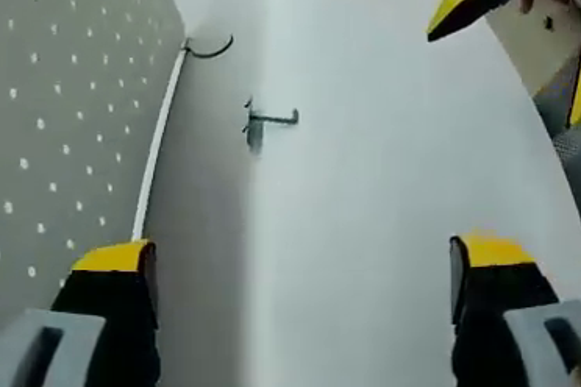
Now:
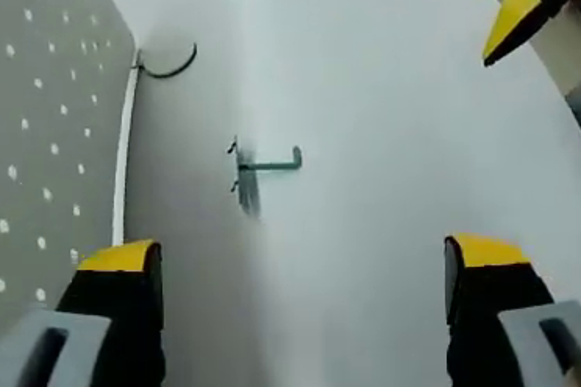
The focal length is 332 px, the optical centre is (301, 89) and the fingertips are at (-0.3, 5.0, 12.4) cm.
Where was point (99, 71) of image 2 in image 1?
[147, 52]
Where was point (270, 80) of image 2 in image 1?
[286, 61]
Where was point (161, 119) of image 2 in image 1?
[198, 88]
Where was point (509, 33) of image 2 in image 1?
[447, 15]
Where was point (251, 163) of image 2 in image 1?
[260, 115]
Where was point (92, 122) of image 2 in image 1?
[135, 96]
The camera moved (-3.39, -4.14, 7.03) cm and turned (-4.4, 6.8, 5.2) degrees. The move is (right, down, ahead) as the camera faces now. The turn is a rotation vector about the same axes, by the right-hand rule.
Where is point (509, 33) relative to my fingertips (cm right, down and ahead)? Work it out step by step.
In image 1: (447, 15)
Lens distortion: too large to triangulate
Depth by eye ≈ 14.7 cm
Right of the camera ≈ 10.9 cm
Down from the camera ≈ -2.9 cm
Offset = (right, down, depth) − fingertips = (10.9, -2.9, 14.7) − (-0.3, 5.0, 12.4) = (11.2, -7.9, 2.3) cm
Between the fingers? no
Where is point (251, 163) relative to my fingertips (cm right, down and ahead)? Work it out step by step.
In image 1: (260, 115)
Lens distortion: small
Without the rotation = (260, 115) rotated by (4.4, -6.8, -5.2) degrees = (221, 95)
Disparity in y = 95 − 163 = -68 px
Pixels from centre = 95 − 89 = 6 px
Depth = (focal length × move down − pixels from centre × move ahead) / disparity = (332 × (-4.14) − 6 × 7.03) / (-68) = (-1374.48 − 42.18) / (-68) = -1416.66 / (-68) = 20.8 cm
Right of the camera ≈ -3.2 cm
Down from the camera ≈ 4.8 cm
Offset = (right, down, depth) − fingertips = (-3.2, 4.8, 20.8) − (-0.3, 5.0, 12.4) = (-2.9, -0.2, 8.4) cm
Between the fingers? no
